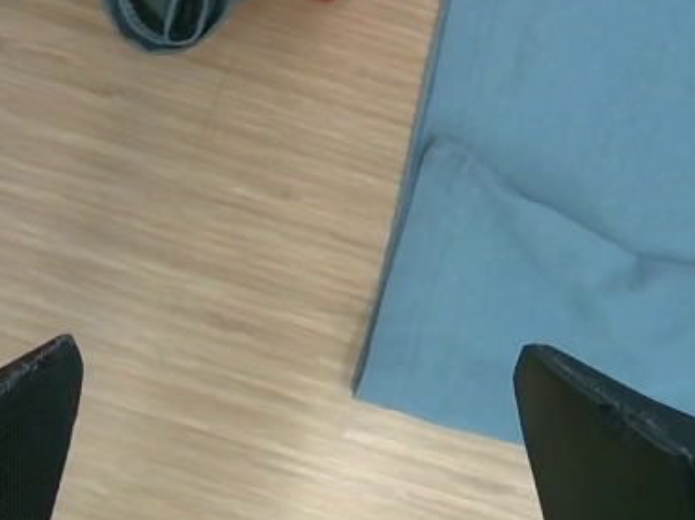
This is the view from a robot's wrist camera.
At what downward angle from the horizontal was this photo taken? 87°
